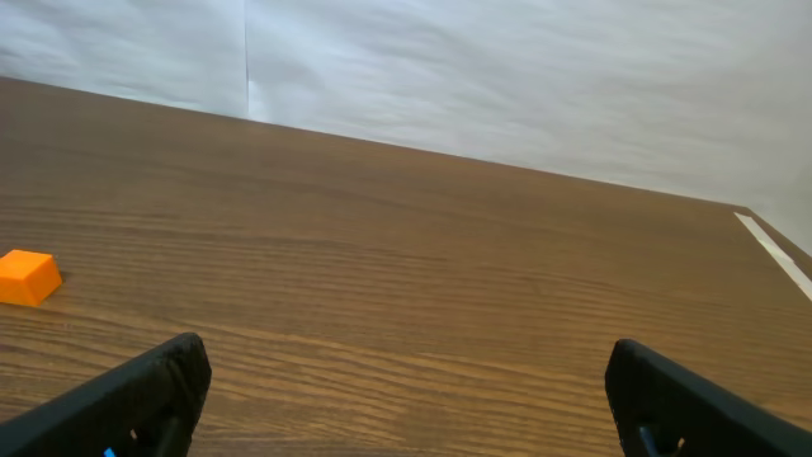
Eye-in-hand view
- Along the gripper's forward direction, how far do the fingertips have left to the orange cube? (Unit: centimeters) No need to be exact.
- 13cm
- I need to center on the orange cube. Shift left or right?
- Left
